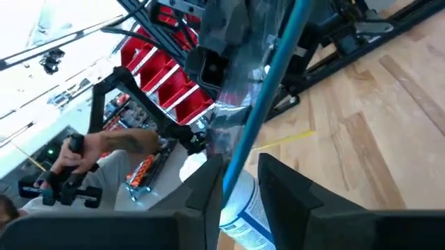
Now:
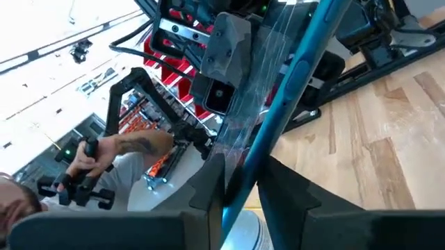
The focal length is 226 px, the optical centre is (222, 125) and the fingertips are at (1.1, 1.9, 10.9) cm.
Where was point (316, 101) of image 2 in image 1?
[300, 69]
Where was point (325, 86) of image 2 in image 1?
[308, 55]
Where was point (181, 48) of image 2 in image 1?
[176, 25]
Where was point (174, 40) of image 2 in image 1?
[169, 16]
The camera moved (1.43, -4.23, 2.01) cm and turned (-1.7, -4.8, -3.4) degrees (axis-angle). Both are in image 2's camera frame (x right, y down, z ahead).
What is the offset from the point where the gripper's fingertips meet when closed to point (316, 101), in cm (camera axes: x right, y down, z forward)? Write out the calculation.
Same point in image 1: (300, 69)
Lens distortion: small
Corrected for the turn = (300, 69) rotated by (1.7, 4.8, 3.4) degrees = (326, 65)
Shift in y = 65 - 101 = -36 px
Pixels from centre = 65 - 125 = -60 px
Depth = (focal length × move down - pixels from centre × move ahead) / shift = (226 × (-4.23) - (-60) × 2.01) / (-36) = (-955.98 - (-120.6)) / (-36) = -835.38 / (-36) = 23.2 cm
Right of the camera = (x - centre x) × depth / focal length = (316 - 222) × 23.2 / 226 = 9.6 cm
Down from the camera = (y - centre y) × depth / focal length = (101 - 125) × 23.2 / 226 = -2.5 cm
From the fingertips = (right, down, depth) - fingertips = (9.6, -2.5, 23.2) - (1.1, 1.9, 10.9) = (8.5, -4.4, 12.3) cm
If I closed now, would that point be between the fingertips? no
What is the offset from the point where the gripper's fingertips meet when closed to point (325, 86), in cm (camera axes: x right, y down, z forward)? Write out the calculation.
Same point in image 1: (308, 55)
Lens distortion: small
Corrected for the turn = (308, 55) rotated by (1.7, 4.8, 3.4) degrees = (336, 51)
Shift in y = 51 - 86 = -35 px
Pixels from centre = 51 - 125 = -74 px
Depth = (focal length × move down - pixels from centre × move ahead) / shift = (226 × (-4.23) - (-74) × 2.01) / (-35) = (-955.98 - (-148.74)) / (-35) = -807.24 / (-35) = 23.1 cm
Right of the camera = (x - centre x) × depth / focal length = (325 - 222) × 23.1 / 226 = 10.5 cm
Down from the camera = (y - centre y) × depth / focal length = (86 - 125) × 23.1 / 226 = -4.0 cm
From the fingertips = (right, down, depth) - fingertips = (10.5, -4.0, 23.1) - (1.1, 1.9, 10.9) = (9.4, -5.9, 12.2) cm
If I closed now, would that point be between the fingertips? no
